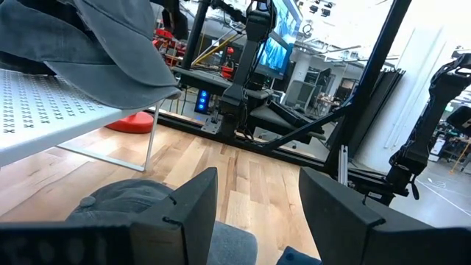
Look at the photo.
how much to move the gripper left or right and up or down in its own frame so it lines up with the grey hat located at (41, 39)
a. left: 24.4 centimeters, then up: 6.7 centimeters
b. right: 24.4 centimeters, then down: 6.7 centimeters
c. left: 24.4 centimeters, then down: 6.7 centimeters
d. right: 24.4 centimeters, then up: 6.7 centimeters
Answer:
a.
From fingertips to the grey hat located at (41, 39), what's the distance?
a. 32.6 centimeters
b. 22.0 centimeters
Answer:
a.
